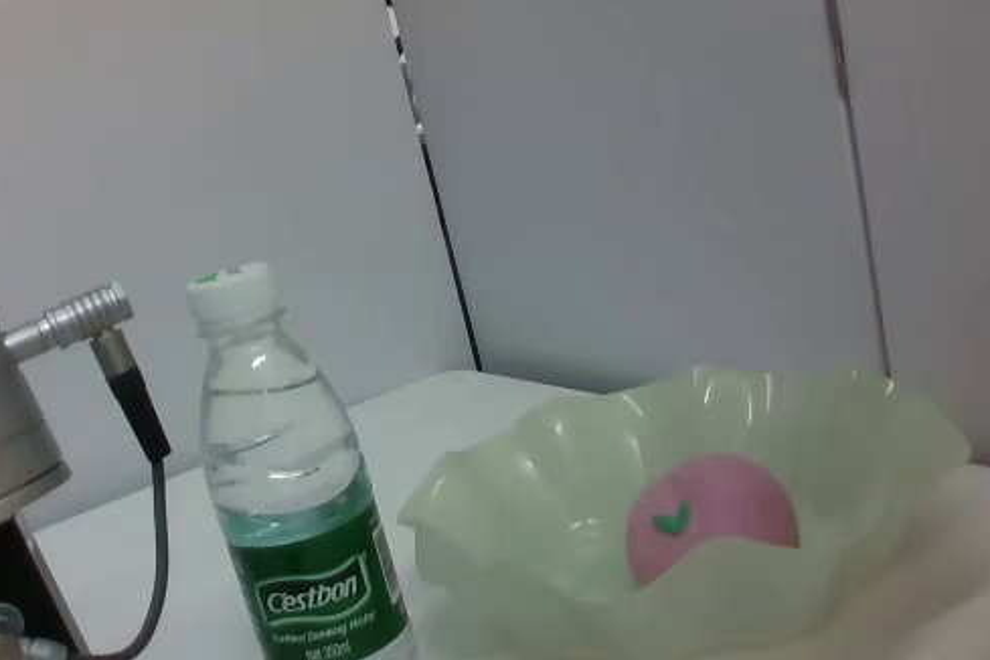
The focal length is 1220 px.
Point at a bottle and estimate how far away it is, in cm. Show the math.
Location: (288, 476)
Edges: (218, 520), (367, 474)
Apparent span = sqrt((367 - 218)^2 + (520 - 474)^2) = 156 px
Real span ≈ 5.8 cm
Distance = focal length * real span / apparent span = 1220 * 5.8 / 156 = 45.4 cm
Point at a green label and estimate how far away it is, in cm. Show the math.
Location: (322, 596)
Edges: (251, 618), (393, 572)
Apparent span = sqrt((393 - 251)^2 + (618 - 572)^2) = 149 px
Real span ≈ 5.7 cm
Distance = focal length * real span / apparent span = 1220 * 5.7 / 149 = 46.7 cm
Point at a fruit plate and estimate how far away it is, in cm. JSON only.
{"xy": [517, 517], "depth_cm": 55.5}
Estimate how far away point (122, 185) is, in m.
0.824
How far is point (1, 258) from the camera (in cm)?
80.4
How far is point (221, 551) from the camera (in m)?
0.700
